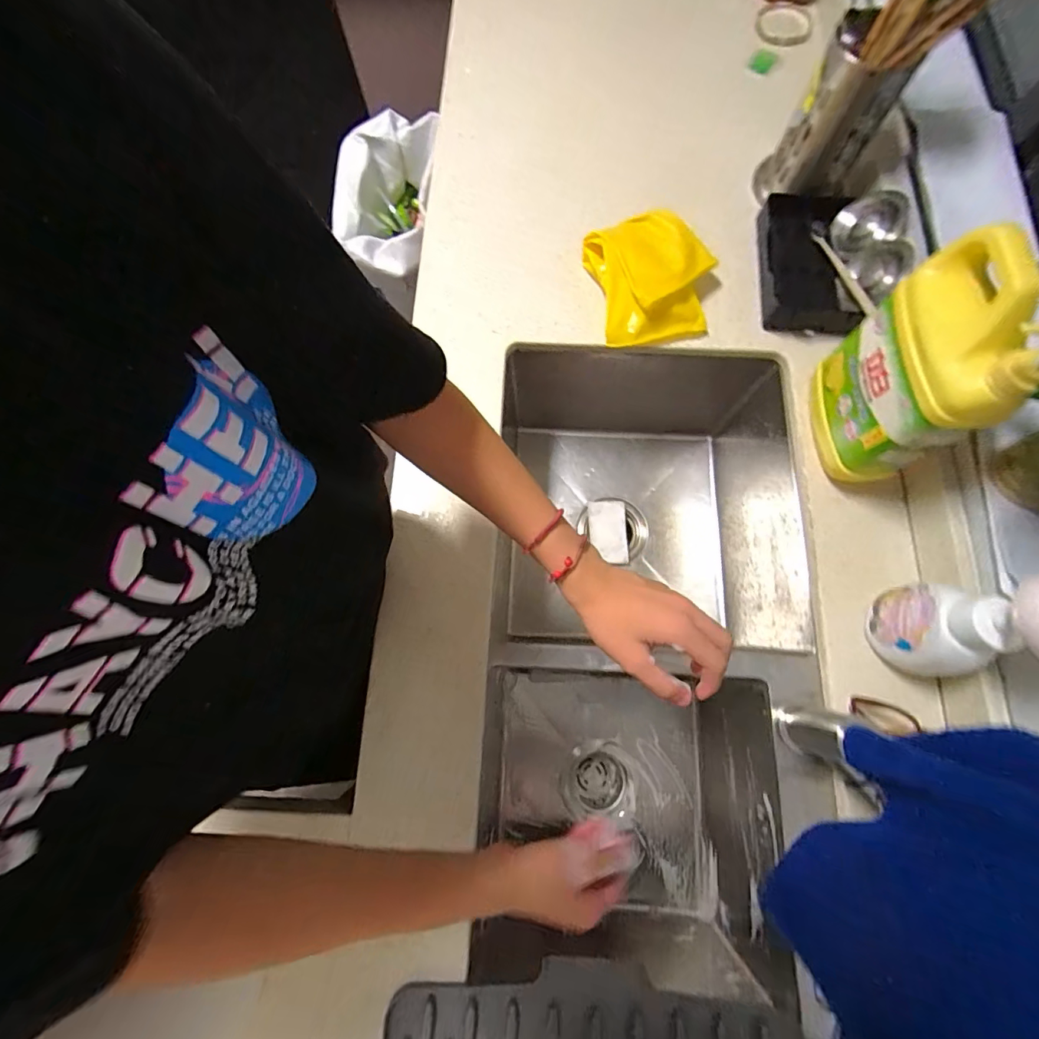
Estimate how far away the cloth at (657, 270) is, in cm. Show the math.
Opposite edges: (650, 210), (650, 345)
Real span ≈ 17.0 cm
Apparent span = 345 - 210 = 135 px
Focal length ≈ 470 px
Distance from the camera = focal length × real span / apparent span = 470 × 17.0 / 135 = 59.2 cm
